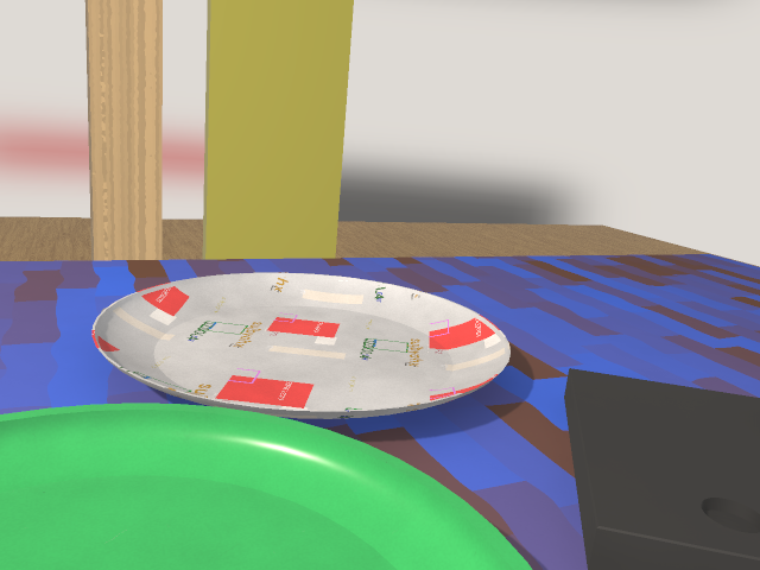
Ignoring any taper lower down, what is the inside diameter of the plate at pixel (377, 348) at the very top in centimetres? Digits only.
19

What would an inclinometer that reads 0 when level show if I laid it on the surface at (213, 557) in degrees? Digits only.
0

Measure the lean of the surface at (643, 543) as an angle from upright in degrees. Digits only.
2

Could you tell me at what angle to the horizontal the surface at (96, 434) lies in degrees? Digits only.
50

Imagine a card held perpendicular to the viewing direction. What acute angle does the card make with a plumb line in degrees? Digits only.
15

